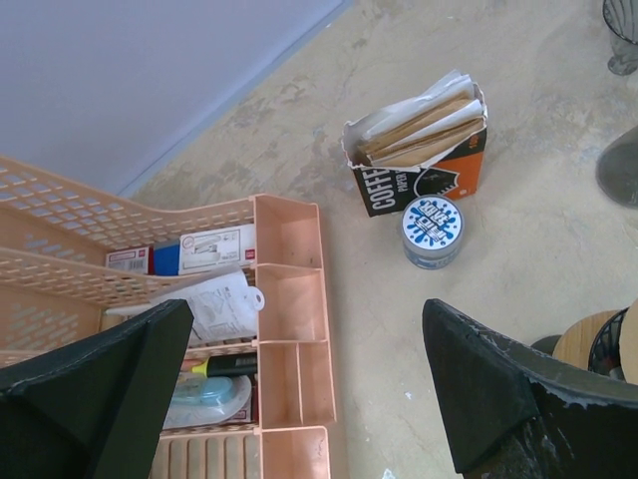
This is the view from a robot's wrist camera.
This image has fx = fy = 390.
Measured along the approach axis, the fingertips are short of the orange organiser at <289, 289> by 18.7 centimetres.
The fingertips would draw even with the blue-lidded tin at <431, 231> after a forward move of 19.6 centimetres.
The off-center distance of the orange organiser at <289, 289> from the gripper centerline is 3.1 centimetres left.
